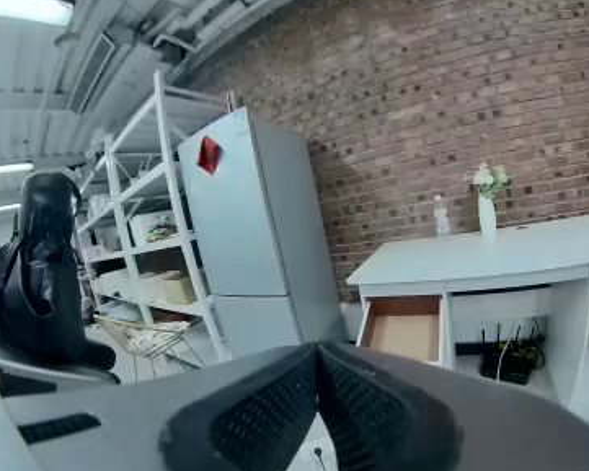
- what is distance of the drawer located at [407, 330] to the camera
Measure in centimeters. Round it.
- Somewhere near 87cm.
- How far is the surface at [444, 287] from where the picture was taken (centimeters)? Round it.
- 74cm, roughly.
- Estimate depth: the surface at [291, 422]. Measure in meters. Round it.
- About 0.09m from the camera.
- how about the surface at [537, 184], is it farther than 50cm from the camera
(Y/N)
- Y.
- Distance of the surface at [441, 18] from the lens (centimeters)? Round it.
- 91cm from the camera.
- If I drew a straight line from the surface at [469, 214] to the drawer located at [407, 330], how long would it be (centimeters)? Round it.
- Close to 70cm.
